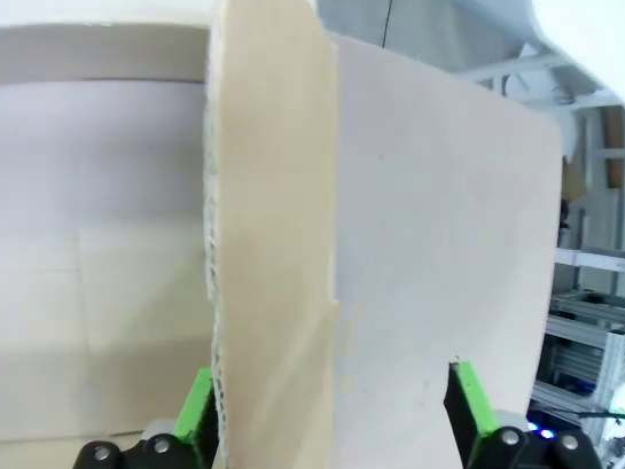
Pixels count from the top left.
camera to the surface at (6, 231) distance pls
Measure in inches.

8.4

camera to the surface at (106, 429) distance pls
Measure in inches.

9.8

camera to the surface at (48, 211) distance pls
Measure in inches.

8.9

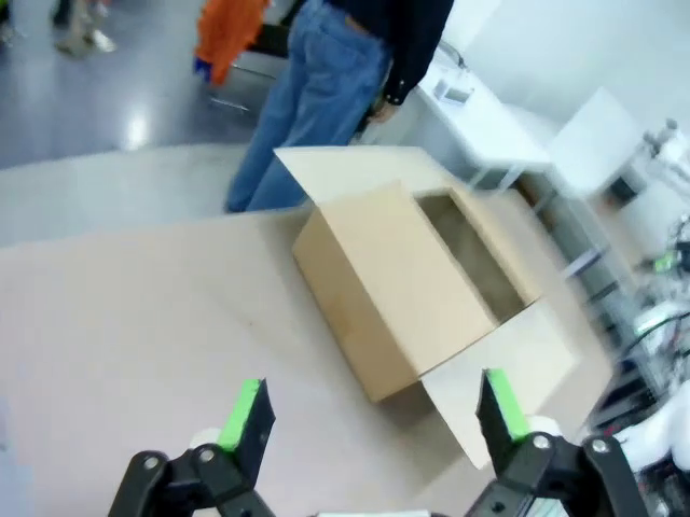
camera to the surface at (318, 27) distance pls
Measure in inches.

35.9

camera to the surface at (194, 399) distance pls
Measure in inches.

15.2

camera to the surface at (329, 361) distance pls
Measure in inches.

19.5

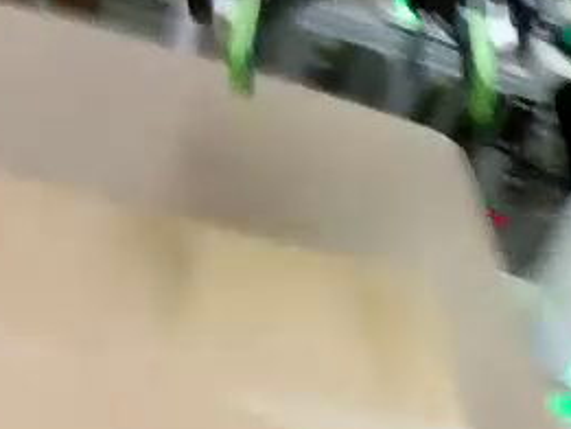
camera to the surface at (117, 283) distance pls
Measure in inches.

13.7

camera to the surface at (162, 180) distance pls
Measure in inches.

24.4

camera to the surface at (569, 49) distance pls
Measure in inches.

71.1

